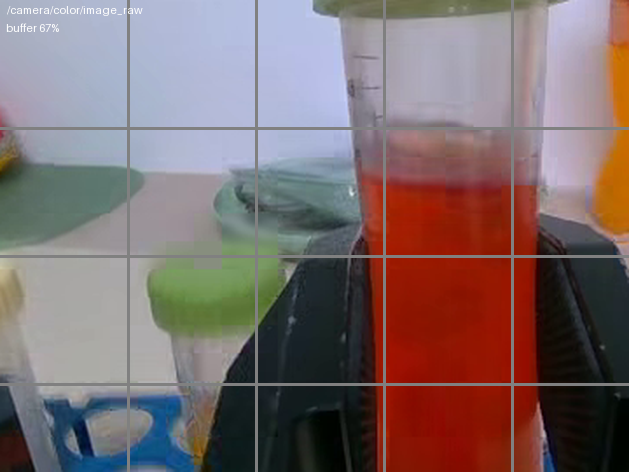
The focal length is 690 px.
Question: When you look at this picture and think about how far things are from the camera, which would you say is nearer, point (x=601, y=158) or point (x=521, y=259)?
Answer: point (x=521, y=259)

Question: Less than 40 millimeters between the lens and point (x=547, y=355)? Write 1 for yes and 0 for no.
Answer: 0

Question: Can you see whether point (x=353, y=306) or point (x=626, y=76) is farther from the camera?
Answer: point (x=626, y=76)

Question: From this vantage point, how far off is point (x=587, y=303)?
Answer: around 71 millimeters

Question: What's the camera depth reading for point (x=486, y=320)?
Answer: around 84 millimeters

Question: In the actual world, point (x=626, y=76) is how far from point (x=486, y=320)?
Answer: around 406 millimeters

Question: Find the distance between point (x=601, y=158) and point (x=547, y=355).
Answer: around 496 millimeters

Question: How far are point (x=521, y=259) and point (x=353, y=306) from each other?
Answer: around 22 millimeters

